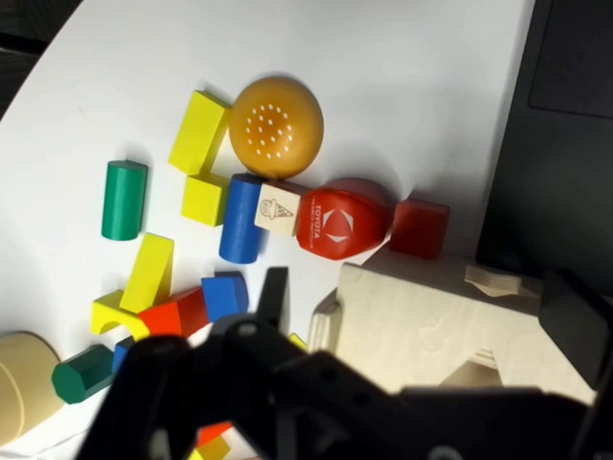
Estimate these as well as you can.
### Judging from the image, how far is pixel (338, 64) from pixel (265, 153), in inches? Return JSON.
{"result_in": 3.0}

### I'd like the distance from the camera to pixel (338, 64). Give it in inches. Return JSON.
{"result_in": 12.0}

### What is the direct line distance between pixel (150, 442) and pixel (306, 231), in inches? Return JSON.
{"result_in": 8.5}

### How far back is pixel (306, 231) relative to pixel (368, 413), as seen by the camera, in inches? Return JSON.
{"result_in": 8.4}

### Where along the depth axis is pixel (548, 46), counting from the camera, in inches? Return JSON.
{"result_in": 9.8}

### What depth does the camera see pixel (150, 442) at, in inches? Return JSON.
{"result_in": 3.2}

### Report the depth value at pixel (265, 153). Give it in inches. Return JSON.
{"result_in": 12.6}

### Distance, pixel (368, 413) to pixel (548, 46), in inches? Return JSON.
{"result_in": 9.6}

